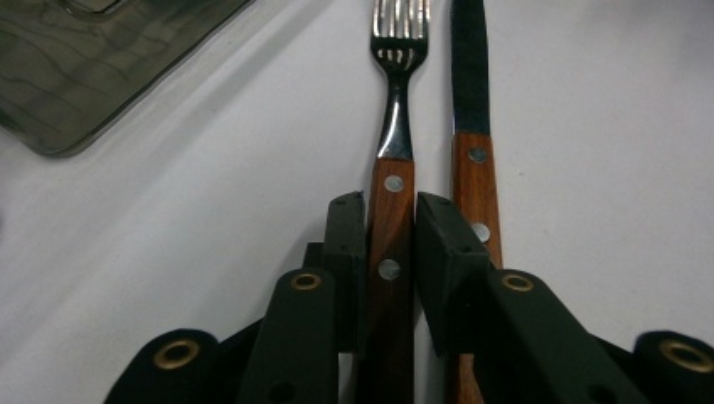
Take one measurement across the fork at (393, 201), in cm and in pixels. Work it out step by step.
True span ≈ 1.2 cm
Edges: (369, 200), (413, 202)
Apparent span = √((413 - 369)² + (202 - 200)²) = 44 px
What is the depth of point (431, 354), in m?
0.09
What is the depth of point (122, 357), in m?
0.10
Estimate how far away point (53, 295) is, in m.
0.10
